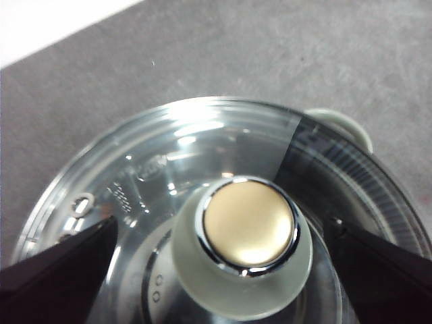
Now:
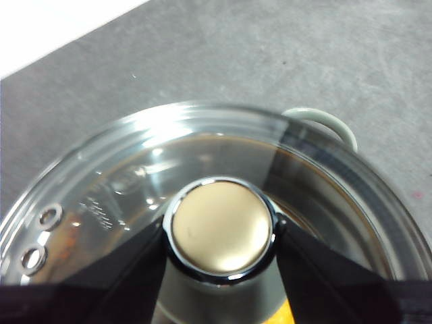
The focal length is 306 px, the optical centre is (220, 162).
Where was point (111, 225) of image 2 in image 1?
[130, 209]
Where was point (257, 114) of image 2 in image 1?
[278, 112]
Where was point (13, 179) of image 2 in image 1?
[34, 157]
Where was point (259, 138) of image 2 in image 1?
[278, 135]
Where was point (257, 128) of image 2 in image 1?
[277, 125]
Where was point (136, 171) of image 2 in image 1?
[158, 160]
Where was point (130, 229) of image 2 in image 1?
[150, 211]
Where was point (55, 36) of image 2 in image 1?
[77, 18]
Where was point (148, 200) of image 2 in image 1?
[168, 186]
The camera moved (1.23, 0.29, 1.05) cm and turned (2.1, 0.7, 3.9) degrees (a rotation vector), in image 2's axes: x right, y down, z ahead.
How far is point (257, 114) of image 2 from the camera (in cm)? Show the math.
Match in image 1: (278, 112)
Lens distortion: small
Corrected for the turn = (278, 112) rotated by (-2.1, -0.7, -3.9) degrees = (271, 120)
Disparity in x = 271 - 257 = 14 px
Pixels from centre = 271 - 220 = 51 px
Depth = (focal length * move right - pixels from centre * move ahead) / disparity = (306 * 1.23 - 51 * 1.05) / 14 = (376.38 - 53.55) / 14 = 322.83 / 14 = 23.1 cm
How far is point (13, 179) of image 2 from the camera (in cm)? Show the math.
Match in image 1: (34, 157)
Lens distortion: small
Corrected for the turn = (34, 157) rotated by (-2.1, -0.7, -3.9) degrees = (29, 181)
Disparity in x = 29 - 13 = 16 px
Pixels from centre = 29 - 220 = -191 px
Depth = (focal length * move right - pixels from centre * move ahead) / disparity = (306 * 1.23 - (-191) * 1.05) / 16 = (376.38 - (-200.55)) / 16 = 576.93 / 16 = 36.1 cm
